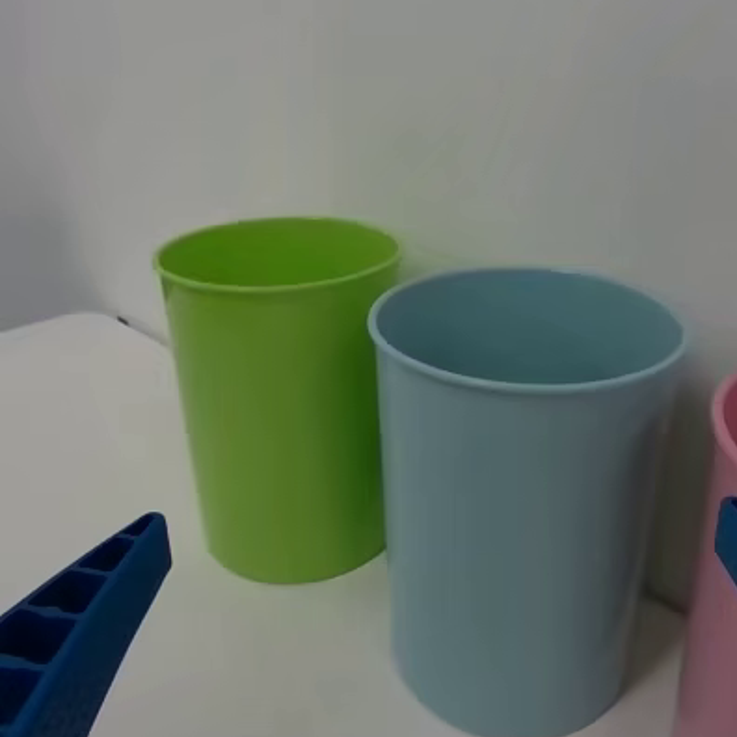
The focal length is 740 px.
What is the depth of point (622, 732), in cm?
40.7
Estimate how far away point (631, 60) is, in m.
0.402
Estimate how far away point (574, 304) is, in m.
0.445
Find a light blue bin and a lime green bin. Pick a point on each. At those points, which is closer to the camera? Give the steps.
Light blue bin: at (520, 453), depth ≈ 32.8 cm
Lime green bin: at (274, 358), depth ≈ 44.0 cm
Depths: 32.8 < 44.0
Closer: light blue bin
